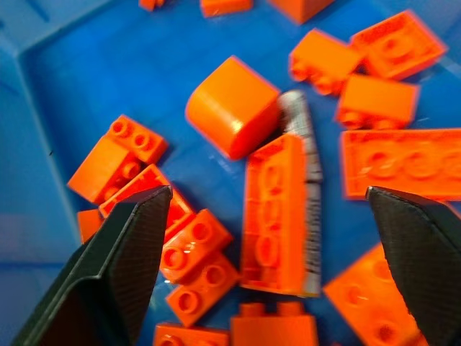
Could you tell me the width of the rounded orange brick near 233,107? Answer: About 40 mm.
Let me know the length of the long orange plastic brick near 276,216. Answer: About 66 mm.
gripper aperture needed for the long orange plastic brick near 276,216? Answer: About 28 mm.
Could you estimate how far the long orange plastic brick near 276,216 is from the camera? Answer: About 119 mm.
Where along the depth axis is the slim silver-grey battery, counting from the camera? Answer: About 125 mm.
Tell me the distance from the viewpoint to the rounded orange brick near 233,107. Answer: About 128 mm.
